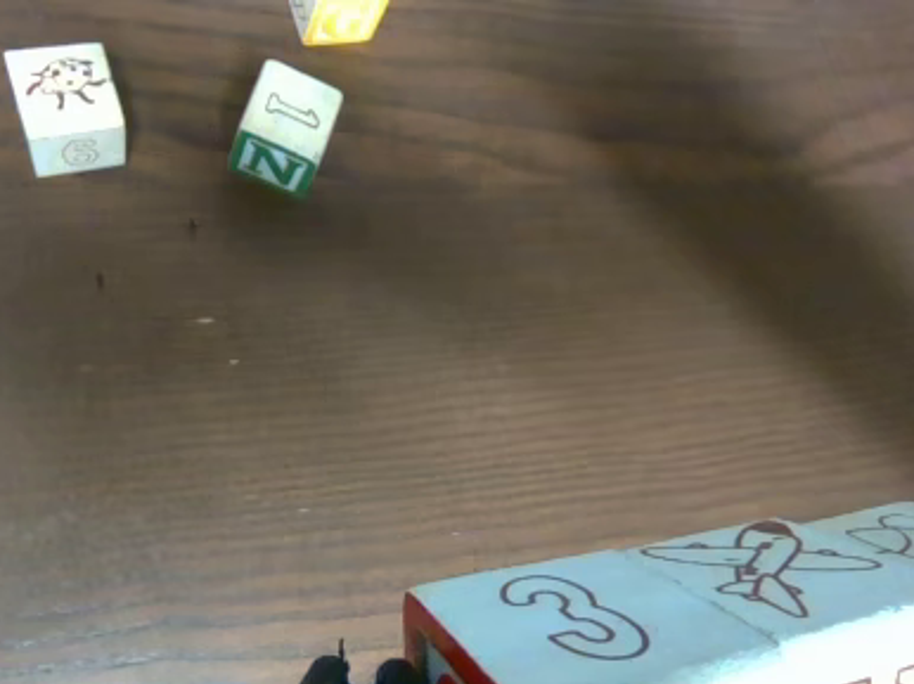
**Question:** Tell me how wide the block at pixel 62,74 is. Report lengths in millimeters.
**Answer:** approximately 29 mm

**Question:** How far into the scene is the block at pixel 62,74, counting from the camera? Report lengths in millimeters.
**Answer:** approximately 241 mm

